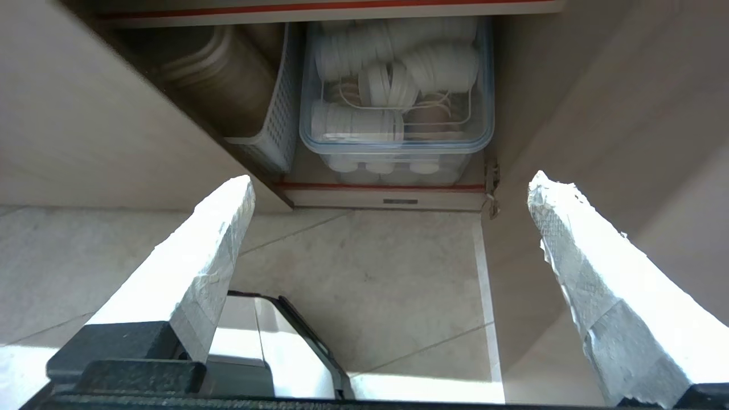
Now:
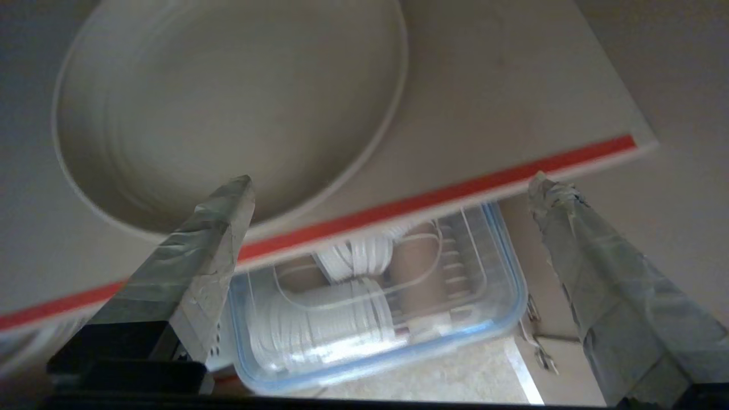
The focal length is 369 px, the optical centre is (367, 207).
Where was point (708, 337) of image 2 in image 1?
on the gripper
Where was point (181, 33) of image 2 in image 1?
out of view
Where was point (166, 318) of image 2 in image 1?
on the gripper
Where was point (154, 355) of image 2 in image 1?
on the gripper
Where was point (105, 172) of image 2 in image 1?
out of view
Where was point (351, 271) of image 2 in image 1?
[386, 100]
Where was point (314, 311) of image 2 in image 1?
[356, 114]
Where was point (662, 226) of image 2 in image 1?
[557, 50]
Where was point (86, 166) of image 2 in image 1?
out of view
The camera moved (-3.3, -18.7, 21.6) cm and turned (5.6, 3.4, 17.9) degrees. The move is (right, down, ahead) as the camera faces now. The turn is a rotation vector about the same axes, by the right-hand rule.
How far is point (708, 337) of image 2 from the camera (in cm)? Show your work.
In image 1: it moves with the camera, so can't triangulate
Estimated depth ≈ 6.7 cm
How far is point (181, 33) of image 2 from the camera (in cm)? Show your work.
In image 1: out of view, so can't triangulate
Estimated depth ≈ 25.8 cm
